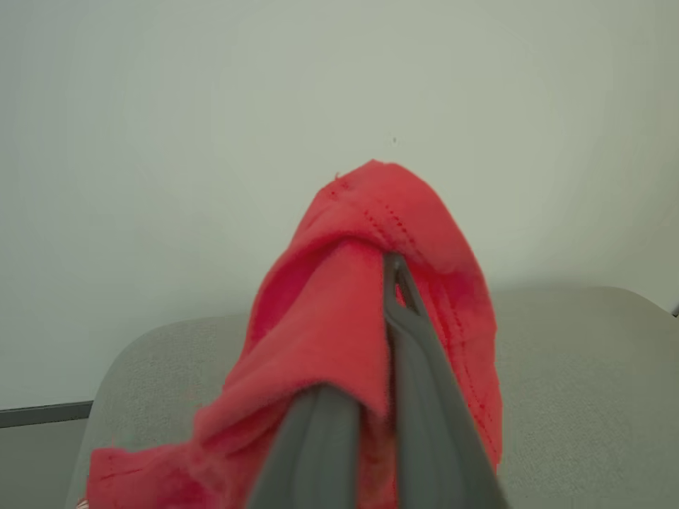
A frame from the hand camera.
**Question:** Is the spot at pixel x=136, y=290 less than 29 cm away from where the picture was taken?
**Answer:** no

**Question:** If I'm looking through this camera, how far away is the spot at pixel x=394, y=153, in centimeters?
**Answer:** Estimated at 46.0 cm.

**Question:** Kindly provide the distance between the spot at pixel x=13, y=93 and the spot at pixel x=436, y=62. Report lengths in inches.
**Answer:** About 17.6 in.

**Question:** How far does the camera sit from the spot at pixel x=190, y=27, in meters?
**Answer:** Somewhere near 0.378 m.

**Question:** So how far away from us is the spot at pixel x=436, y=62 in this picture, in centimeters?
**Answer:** Roughly 42.5 cm.

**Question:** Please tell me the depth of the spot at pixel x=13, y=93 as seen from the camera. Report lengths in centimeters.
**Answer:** It's roughly 36.3 cm from the lens.

